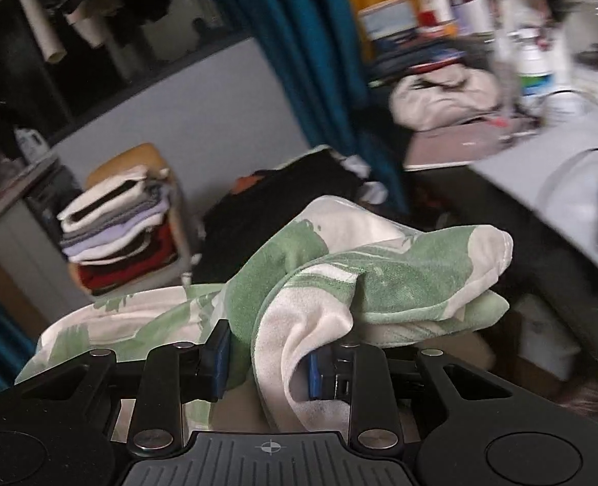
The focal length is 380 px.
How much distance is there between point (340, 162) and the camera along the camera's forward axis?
4.087 ft

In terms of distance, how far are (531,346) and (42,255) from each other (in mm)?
2346

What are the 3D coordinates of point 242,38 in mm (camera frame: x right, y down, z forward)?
(-348, -1341, 2243)

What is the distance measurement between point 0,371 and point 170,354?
6.358 feet

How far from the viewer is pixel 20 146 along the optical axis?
2268 mm

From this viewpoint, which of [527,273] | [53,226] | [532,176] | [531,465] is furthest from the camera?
[53,226]

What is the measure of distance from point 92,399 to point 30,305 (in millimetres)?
2107

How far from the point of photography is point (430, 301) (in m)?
0.11

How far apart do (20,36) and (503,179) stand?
3.11 m

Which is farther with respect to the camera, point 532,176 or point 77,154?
point 77,154

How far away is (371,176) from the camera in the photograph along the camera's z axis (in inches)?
49.33

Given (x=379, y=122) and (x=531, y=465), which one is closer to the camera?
(x=531, y=465)

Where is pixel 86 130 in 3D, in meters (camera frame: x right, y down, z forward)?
(-1.466, -0.785, 2.302)

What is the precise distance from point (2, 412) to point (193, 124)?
262.0 centimetres

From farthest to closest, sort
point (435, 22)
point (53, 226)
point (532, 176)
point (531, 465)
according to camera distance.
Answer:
point (53, 226)
point (435, 22)
point (532, 176)
point (531, 465)

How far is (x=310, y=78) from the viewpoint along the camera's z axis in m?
1.27

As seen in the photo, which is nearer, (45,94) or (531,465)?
(531,465)

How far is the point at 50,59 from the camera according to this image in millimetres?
1669

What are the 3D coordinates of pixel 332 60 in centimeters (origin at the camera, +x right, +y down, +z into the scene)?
(12.4, -61.9, 120.2)

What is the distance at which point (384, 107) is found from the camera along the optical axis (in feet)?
3.51

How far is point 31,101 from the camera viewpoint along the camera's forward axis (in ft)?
7.21

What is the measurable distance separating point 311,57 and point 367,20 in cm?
24.0

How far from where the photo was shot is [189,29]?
216.1 centimetres
